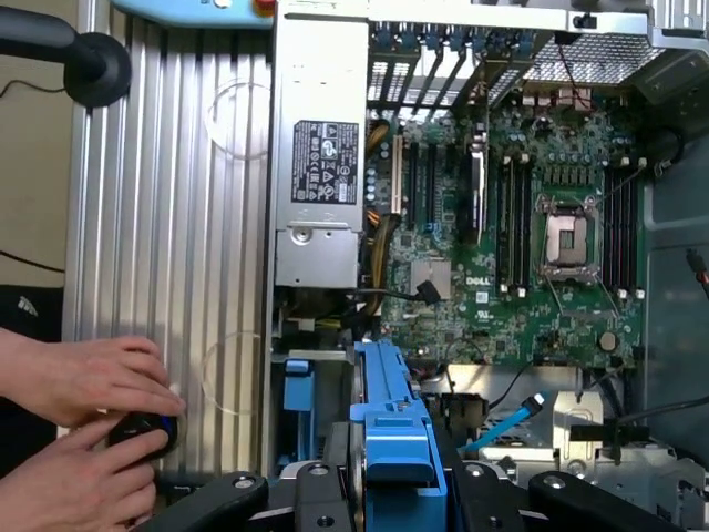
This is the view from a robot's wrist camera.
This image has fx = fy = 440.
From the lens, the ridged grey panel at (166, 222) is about fifty centimetres away.
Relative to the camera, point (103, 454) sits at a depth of forty centimetres.
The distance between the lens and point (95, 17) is fifty-one centimetres.
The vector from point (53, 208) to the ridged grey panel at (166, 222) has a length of one hundred ten centimetres.
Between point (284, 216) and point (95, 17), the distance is forty centimetres.
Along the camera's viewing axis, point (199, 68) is fifty-one centimetres out.
